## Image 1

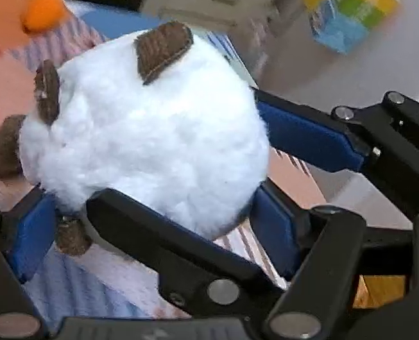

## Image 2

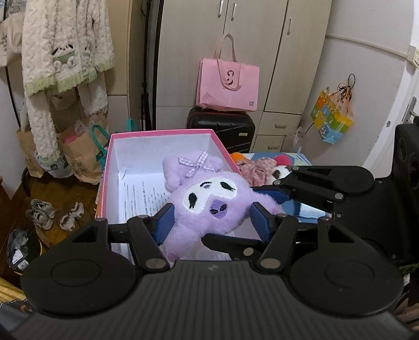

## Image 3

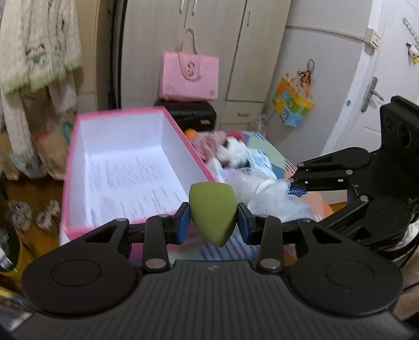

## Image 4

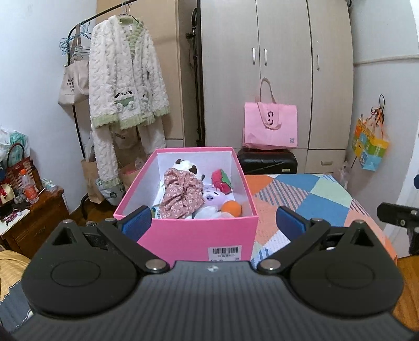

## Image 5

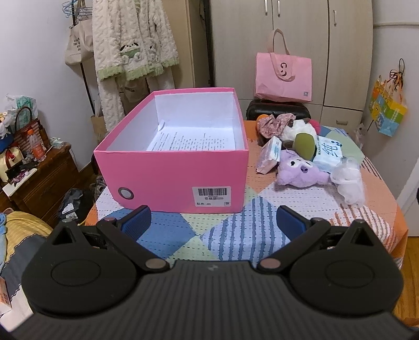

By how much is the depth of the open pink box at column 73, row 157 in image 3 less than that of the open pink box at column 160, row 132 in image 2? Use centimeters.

9.0

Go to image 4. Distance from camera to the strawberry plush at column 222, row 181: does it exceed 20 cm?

yes

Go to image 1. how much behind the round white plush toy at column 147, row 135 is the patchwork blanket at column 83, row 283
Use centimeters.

15.5

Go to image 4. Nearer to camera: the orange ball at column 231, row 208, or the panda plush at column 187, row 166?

orange ball

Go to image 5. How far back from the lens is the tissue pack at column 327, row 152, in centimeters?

35.1

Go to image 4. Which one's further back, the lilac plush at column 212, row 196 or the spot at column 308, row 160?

spot at column 308, row 160

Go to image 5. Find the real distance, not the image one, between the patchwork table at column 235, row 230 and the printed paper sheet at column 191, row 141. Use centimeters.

25.3

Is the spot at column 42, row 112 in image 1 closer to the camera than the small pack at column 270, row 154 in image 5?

yes

